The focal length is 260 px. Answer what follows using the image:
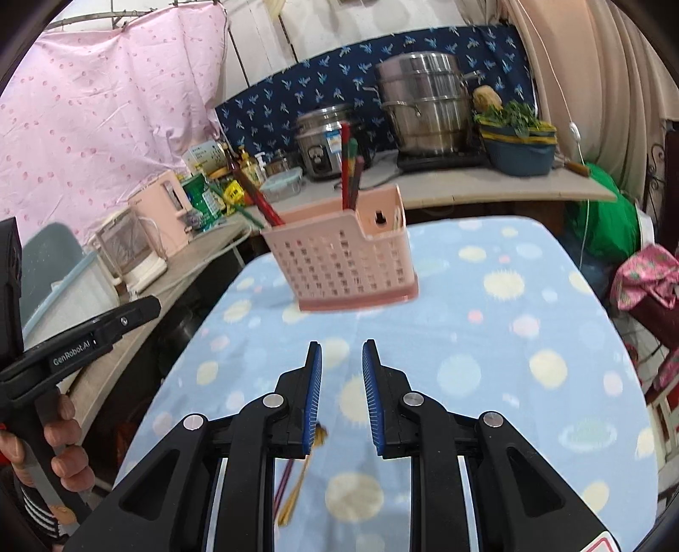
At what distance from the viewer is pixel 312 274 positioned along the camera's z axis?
36.2 centimetres

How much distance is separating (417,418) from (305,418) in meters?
0.03

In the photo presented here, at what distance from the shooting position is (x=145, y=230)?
611 mm

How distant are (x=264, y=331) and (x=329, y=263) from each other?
0.16 meters

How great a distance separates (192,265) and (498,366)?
64.0cm

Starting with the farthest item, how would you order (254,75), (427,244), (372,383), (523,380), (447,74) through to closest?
(254,75), (447,74), (427,244), (523,380), (372,383)

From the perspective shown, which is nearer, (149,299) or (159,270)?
(149,299)

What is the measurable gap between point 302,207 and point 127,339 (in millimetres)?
428

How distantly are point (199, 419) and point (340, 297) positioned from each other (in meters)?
0.32

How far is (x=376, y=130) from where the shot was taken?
998 millimetres

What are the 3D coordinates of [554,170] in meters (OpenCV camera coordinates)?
(0.644, -0.346, 0.540)

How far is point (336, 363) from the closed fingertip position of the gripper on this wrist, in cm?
19.1

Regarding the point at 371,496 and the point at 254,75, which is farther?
the point at 254,75

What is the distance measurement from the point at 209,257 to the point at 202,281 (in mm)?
183

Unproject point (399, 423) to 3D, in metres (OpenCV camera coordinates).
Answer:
(0.018, 0.042, 0.070)

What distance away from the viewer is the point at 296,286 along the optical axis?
0.39m

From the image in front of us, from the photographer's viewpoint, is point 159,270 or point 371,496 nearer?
point 371,496

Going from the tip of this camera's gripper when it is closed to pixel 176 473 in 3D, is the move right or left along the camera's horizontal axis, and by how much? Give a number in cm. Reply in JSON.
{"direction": "left", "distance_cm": 4.2}

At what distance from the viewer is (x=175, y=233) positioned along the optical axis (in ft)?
2.27

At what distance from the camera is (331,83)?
0.86m

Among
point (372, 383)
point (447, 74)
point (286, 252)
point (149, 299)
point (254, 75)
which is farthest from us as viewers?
point (254, 75)

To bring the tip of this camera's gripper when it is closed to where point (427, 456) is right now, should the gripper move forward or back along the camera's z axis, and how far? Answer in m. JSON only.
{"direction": "back", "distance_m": 0.076}

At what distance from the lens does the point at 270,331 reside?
398mm

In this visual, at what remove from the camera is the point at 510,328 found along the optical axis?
0.26 meters

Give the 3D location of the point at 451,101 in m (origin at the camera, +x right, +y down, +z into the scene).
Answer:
(0.306, -0.511, 0.551)

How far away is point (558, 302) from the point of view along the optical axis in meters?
0.26

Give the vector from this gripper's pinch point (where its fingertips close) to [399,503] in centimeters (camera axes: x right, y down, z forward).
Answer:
(4.8, 14.8, 3.2)
